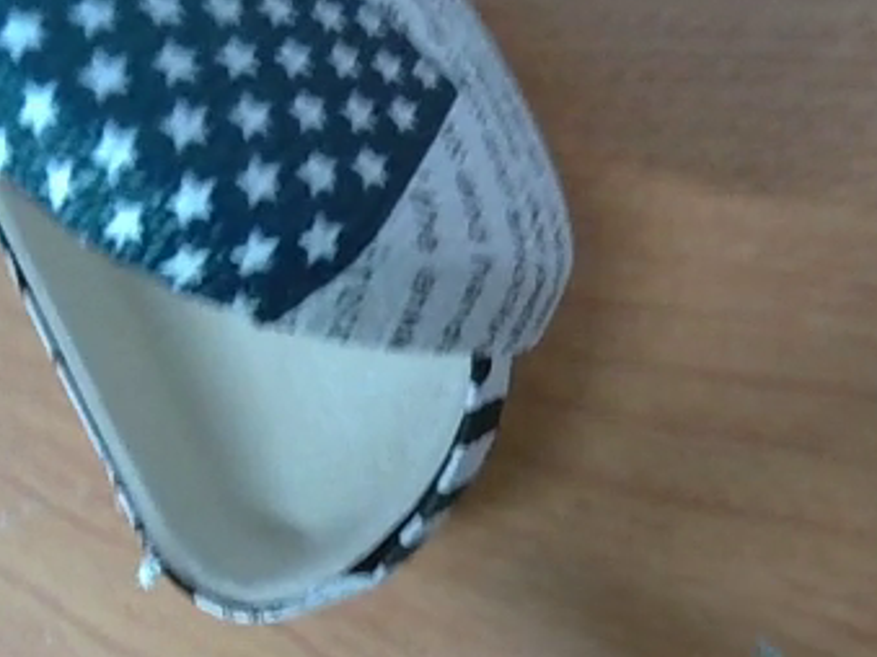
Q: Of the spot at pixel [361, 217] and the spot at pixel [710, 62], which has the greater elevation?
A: the spot at pixel [361, 217]
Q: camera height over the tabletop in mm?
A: 109 mm
